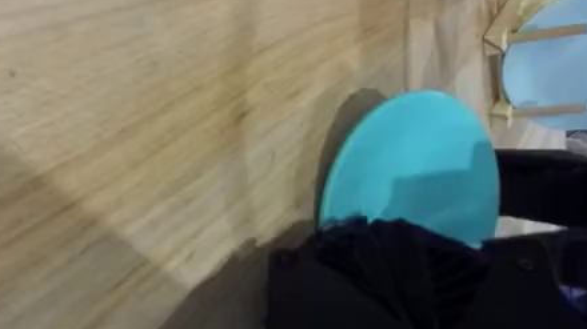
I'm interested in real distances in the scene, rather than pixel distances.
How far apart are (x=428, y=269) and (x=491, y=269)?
2.0cm

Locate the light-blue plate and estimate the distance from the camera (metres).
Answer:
(580, 57), 0.415 metres

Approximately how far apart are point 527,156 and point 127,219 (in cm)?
23.9

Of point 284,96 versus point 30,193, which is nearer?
point 30,193

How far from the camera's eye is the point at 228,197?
0.153 m

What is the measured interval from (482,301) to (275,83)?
0.098m

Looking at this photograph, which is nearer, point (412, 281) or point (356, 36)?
point (412, 281)

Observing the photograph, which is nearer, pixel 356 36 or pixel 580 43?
pixel 356 36

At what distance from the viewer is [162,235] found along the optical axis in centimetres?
13.0

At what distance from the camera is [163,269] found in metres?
0.130

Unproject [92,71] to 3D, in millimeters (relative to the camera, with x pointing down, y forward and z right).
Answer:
(-22, 112, -47)

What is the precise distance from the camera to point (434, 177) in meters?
0.215

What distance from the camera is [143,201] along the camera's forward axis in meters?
0.124

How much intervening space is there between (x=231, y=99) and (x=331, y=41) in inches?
2.79

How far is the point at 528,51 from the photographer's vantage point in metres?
0.424

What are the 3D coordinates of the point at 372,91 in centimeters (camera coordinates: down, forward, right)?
(-3.5, 24.2, 3.8)

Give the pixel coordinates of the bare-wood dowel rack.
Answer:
(520, 36)

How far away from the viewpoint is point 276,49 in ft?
0.575

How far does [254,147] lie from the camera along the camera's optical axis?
164 mm
